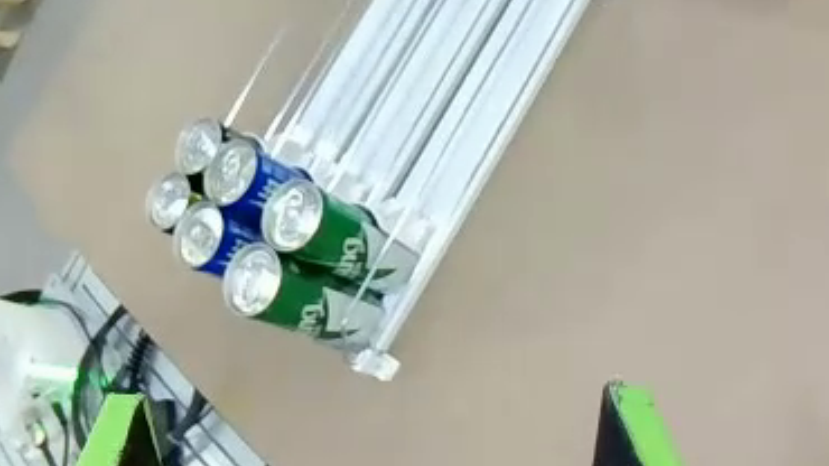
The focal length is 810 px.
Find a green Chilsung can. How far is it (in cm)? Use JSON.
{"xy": [328, 231], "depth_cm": 55.1}
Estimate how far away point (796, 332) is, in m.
0.48
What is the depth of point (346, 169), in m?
0.72
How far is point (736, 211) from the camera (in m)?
0.53
